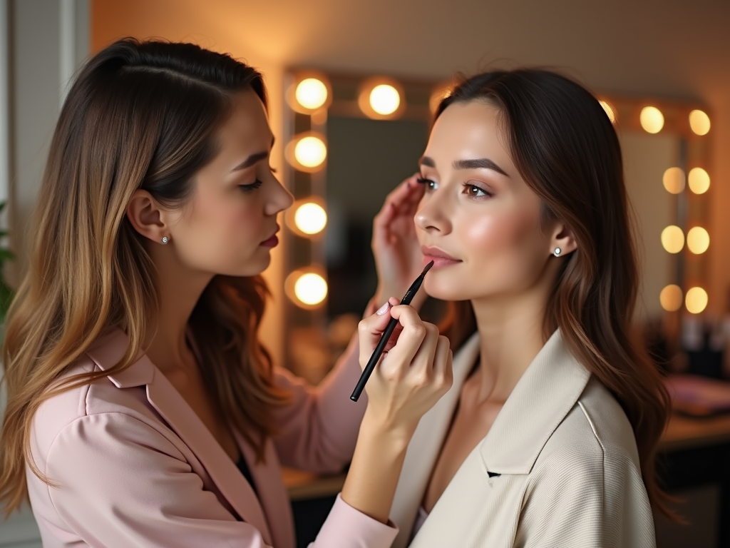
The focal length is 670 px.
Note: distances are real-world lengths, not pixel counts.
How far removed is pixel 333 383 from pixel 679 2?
6.27 ft

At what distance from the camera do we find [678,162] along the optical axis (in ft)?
7.97

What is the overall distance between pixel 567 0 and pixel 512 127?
1426mm

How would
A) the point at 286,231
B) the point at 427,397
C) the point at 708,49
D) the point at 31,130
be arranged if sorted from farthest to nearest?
the point at 708,49, the point at 286,231, the point at 31,130, the point at 427,397

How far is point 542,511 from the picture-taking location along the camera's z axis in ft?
2.98

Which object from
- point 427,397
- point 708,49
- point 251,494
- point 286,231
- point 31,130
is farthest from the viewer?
point 708,49

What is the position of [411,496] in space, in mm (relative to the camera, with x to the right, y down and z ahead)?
(81, 388, 1165)

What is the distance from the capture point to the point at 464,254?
1060mm

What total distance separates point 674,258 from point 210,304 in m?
1.83

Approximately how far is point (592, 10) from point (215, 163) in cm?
172

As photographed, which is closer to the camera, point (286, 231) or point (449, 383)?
point (449, 383)

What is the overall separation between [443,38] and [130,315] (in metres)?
1.44

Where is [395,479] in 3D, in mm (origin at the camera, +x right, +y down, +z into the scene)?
(44, 300, 977)

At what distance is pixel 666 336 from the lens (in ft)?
7.95

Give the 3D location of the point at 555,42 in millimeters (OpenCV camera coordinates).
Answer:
(629, -763, 2207)

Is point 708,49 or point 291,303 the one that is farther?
point 708,49

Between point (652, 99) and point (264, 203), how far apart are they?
1.75 metres

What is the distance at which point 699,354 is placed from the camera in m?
2.37

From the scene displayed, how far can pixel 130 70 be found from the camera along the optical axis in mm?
1032

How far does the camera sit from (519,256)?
1.06 m

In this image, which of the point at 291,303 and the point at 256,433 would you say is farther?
the point at 291,303

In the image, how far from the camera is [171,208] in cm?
104

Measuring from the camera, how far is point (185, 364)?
1262 millimetres
